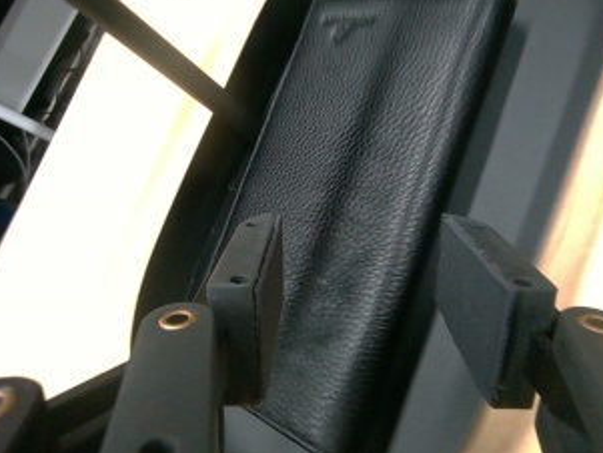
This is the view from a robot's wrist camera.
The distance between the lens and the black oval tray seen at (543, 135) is 6.2 inches.
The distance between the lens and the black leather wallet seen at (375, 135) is 6.9 inches.
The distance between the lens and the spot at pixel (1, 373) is 11.6 inches.
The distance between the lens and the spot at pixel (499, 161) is 6.5 inches.
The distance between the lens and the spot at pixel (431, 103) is 6.6 inches.
